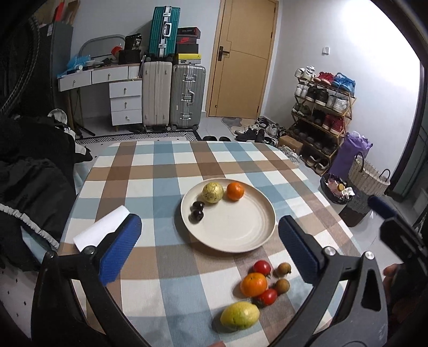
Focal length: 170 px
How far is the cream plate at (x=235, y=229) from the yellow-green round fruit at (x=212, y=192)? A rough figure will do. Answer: That's roughly 11 centimeters.
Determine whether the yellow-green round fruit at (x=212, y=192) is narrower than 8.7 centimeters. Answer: yes
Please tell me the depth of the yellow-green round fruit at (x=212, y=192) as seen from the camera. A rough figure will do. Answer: The camera is 41 centimeters from the yellow-green round fruit at (x=212, y=192).
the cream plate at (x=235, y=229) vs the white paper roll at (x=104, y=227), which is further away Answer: The cream plate is more distant.
